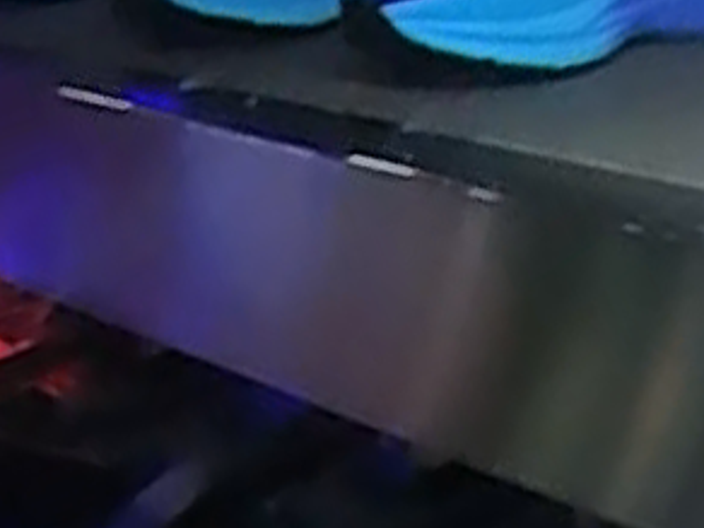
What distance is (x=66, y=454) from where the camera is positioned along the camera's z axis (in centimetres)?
144.0

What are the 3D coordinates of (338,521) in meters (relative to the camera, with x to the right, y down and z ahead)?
(-0.011, 0.206, 1.291)

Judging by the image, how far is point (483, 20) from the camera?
0.66 meters

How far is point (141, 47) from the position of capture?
32.45 inches

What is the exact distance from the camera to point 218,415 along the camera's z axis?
163.6 cm

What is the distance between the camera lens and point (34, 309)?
1845 millimetres

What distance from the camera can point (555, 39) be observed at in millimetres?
671

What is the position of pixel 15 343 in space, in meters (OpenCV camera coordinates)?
(-0.374, 0.090, 1.849)

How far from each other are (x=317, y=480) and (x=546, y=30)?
27.76 inches

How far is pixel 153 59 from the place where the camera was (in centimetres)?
81.4

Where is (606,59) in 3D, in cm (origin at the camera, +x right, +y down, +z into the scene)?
(10.8, -8.7, 68.8)

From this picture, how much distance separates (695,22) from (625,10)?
4.5 centimetres

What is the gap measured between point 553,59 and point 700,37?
9.4 centimetres

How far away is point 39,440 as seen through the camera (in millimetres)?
1500

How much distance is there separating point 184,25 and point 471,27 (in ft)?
0.64

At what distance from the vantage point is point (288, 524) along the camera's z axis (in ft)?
4.26
